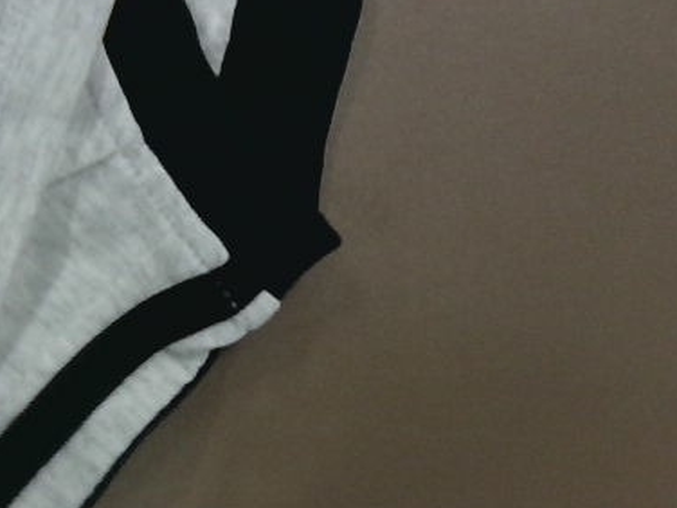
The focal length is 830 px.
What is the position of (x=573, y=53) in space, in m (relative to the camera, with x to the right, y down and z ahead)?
(0.062, -0.053, 0.229)

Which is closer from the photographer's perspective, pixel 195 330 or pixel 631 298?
pixel 195 330

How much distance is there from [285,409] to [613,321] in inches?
3.81

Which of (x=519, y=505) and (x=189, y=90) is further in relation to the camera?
(x=519, y=505)

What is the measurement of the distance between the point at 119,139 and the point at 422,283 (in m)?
0.083

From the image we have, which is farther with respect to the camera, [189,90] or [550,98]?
[550,98]

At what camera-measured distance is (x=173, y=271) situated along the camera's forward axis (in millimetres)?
185

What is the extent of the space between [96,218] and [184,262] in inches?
0.86

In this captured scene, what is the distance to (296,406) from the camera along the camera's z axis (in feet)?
0.656

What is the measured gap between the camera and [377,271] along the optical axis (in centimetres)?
20.8

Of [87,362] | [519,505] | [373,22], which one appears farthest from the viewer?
[519,505]

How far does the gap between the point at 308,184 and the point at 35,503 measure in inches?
3.73

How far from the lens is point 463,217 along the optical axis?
8.55 inches

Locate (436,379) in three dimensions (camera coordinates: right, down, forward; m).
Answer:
(0.025, 0.032, 0.215)

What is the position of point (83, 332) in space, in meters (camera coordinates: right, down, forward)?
(-0.056, 0.017, 0.178)

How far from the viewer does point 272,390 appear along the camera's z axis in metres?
0.198

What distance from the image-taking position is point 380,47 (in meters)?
0.207

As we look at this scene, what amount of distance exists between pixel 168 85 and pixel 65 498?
94 millimetres

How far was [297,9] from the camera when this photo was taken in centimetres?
19.7

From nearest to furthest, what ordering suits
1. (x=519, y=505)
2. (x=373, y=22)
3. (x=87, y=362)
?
(x=87, y=362)
(x=373, y=22)
(x=519, y=505)

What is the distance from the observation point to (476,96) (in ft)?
0.715

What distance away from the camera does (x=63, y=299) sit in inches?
6.96

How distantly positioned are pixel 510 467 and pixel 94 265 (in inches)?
4.78
